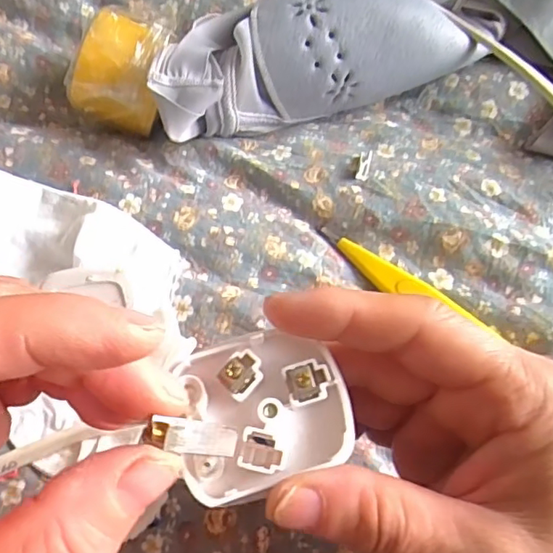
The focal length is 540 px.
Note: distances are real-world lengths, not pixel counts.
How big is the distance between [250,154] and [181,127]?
4.3cm

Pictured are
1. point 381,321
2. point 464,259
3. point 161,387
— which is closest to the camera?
point 161,387

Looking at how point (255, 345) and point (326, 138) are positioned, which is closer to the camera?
point (255, 345)

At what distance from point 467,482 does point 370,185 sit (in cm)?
18.2

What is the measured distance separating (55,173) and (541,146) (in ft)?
0.911

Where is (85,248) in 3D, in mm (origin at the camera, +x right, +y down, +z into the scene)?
(-91, -13, 258)

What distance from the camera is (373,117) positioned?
1.105 ft

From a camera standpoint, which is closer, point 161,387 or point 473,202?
point 161,387

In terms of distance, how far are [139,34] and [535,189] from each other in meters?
0.234

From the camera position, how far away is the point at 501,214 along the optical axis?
0.952ft

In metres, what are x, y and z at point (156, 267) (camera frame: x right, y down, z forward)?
(-0.059, -0.004, 0.269)

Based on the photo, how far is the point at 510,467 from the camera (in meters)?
0.142

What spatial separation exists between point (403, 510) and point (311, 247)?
0.527 feet

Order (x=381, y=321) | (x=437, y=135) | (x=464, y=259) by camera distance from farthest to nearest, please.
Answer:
(x=437, y=135) > (x=464, y=259) > (x=381, y=321)

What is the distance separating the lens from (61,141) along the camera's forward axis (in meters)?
0.309

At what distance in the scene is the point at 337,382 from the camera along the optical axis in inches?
6.15

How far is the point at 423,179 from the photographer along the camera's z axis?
0.977ft

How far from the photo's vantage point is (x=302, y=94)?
30.9 centimetres

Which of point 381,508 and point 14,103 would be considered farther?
point 14,103

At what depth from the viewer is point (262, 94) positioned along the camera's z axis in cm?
30.4

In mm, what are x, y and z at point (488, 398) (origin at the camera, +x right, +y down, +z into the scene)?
(57, 33, 146)

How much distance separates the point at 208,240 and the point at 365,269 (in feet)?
0.268

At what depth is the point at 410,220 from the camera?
11.27 inches
